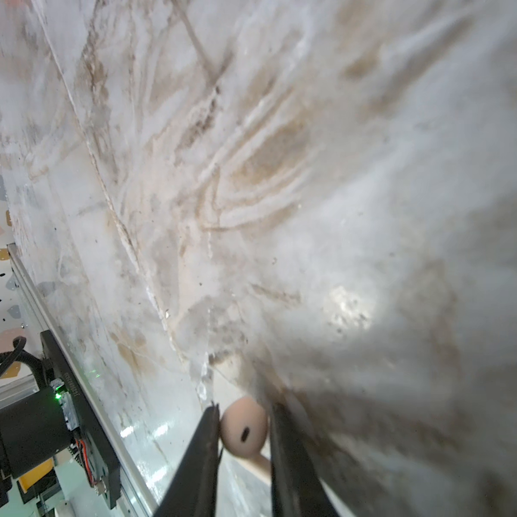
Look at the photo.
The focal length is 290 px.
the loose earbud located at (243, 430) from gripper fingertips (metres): 0.004
